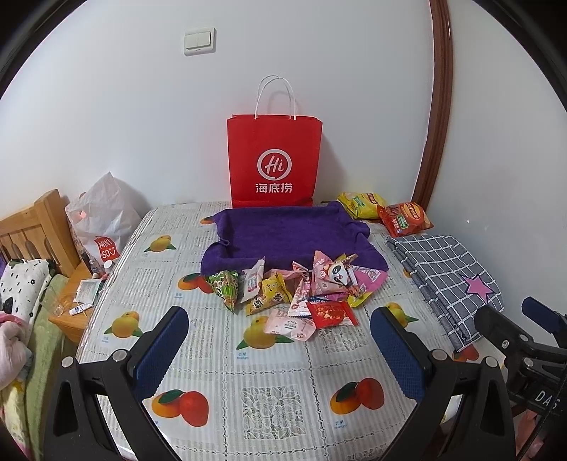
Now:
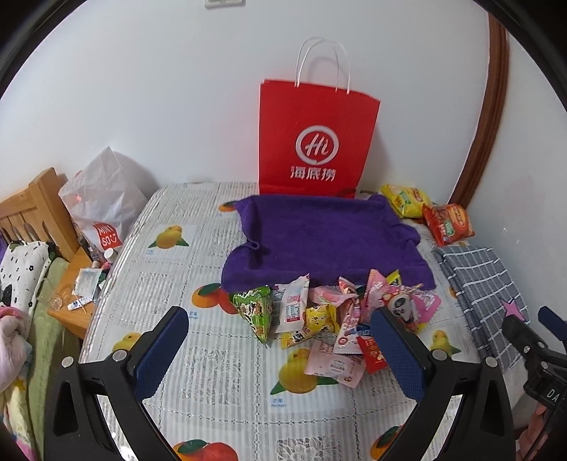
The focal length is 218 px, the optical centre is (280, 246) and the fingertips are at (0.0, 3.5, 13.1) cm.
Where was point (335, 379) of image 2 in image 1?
[290, 337]
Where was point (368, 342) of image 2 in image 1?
[315, 305]
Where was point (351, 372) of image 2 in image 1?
[303, 330]
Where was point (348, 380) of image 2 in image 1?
[300, 336]
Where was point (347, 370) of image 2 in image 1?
[299, 328]
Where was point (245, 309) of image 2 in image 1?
[217, 284]
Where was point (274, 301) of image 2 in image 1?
[240, 280]
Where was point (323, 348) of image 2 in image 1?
[279, 314]
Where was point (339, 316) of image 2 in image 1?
[293, 289]
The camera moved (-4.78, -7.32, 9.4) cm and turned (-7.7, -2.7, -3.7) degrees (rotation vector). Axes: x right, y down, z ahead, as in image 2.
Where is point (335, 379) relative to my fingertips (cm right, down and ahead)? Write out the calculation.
Same point in image 1: (290, 337)
Lens distortion: too large to triangulate
Depth by eye ≈ 24.2 cm
Right of the camera ≈ 7.3 cm
Down from the camera ≈ 17.6 cm
Offset = (right, down, depth) - fingertips = (7.3, 17.6, 24.2) - (0.0, 3.5, 13.1) = (7.3, 14.1, 11.1) cm
Would the fingertips close on that exact spot? no
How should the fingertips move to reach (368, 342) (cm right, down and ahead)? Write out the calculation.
Same point in image 1: (315, 305)
Lens distortion: too large to triangulate
Depth by eye ≈ 25.2 cm
Right of the camera ≈ 11.6 cm
Down from the camera ≈ 12.6 cm
Offset = (right, down, depth) - fingertips = (11.6, 12.6, 25.2) - (0.0, 3.5, 13.1) = (11.6, 9.1, 12.1) cm
Would the fingertips close on that exact spot? no
